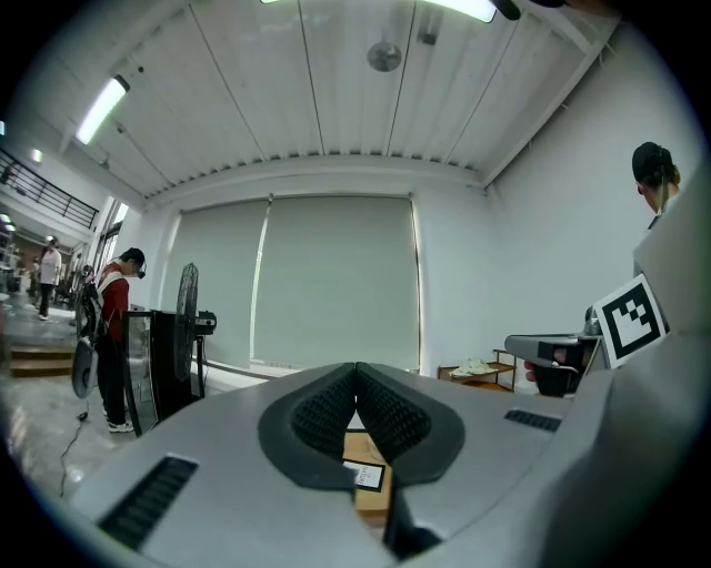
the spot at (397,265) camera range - 2.05 meters.
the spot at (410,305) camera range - 1.95 meters.
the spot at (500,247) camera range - 1.92 meters.
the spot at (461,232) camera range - 1.95 meters.
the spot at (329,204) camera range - 2.24 meters.
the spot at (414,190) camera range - 2.15 meters.
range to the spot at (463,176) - 2.06 meters.
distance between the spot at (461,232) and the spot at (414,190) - 0.87 meters.
